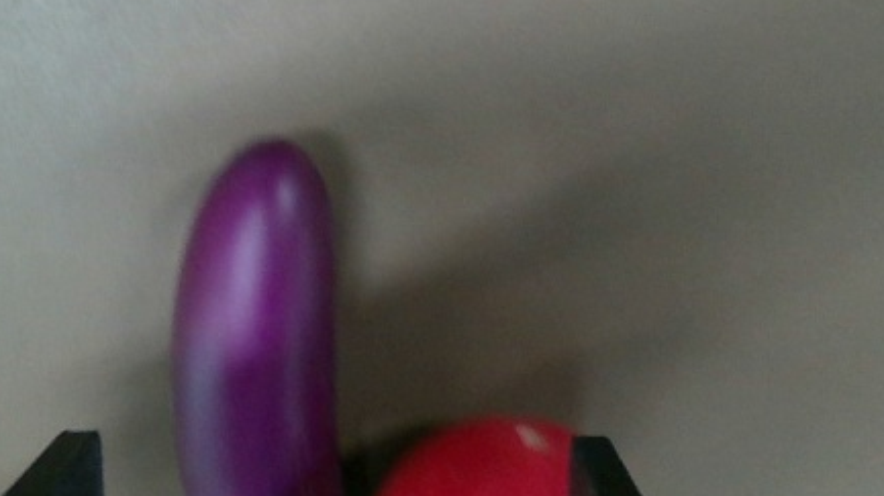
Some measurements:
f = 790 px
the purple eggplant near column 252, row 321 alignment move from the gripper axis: 2.1 cm left, 2.2 cm up
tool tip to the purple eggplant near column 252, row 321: 3.6 cm
